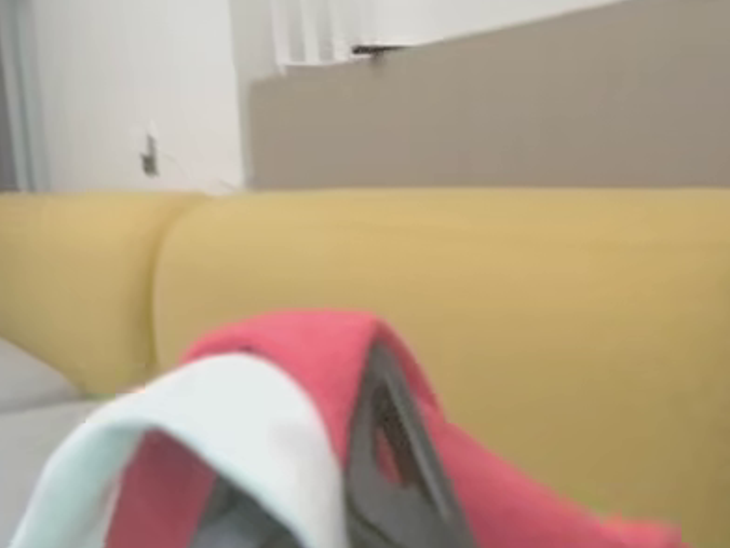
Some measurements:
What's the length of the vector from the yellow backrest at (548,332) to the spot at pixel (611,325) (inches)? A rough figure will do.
Around 3 inches, point to point.
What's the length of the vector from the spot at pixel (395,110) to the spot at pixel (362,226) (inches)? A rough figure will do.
Around 16 inches, point to point.
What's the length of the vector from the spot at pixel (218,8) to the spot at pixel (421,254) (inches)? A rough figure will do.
Around 43 inches, point to point.
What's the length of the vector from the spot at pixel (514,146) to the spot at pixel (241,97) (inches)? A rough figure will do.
Around 30 inches, point to point.
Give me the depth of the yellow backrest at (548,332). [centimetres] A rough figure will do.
That's 77 centimetres.
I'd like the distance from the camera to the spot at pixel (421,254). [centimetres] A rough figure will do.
Around 94 centimetres.
